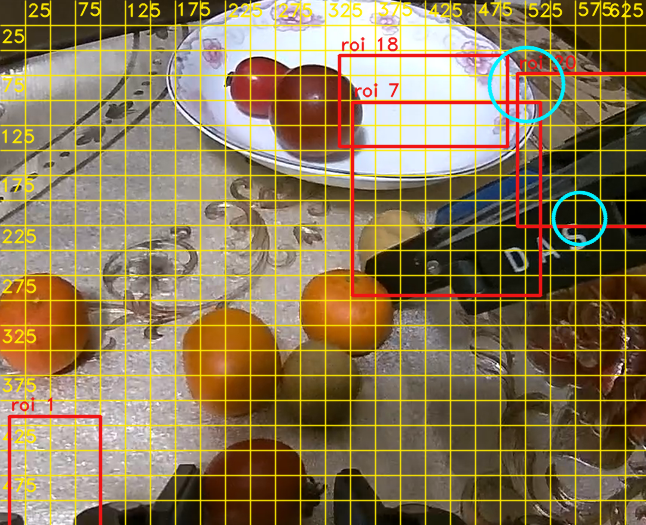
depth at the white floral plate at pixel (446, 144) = 10.7 inches.
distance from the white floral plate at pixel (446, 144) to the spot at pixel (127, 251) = 6.3 inches.
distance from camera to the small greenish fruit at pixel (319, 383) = 6.6 inches.
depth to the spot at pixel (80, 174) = 9.8 inches.
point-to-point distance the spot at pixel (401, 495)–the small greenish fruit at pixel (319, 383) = 1.7 inches.
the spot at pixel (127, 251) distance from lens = 8.6 inches.
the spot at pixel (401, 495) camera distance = 6.3 inches.
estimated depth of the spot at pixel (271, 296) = 8.3 inches.
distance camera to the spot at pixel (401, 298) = 7.8 inches.
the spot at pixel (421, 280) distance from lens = 7.3 inches.
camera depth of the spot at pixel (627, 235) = 4.0 inches.
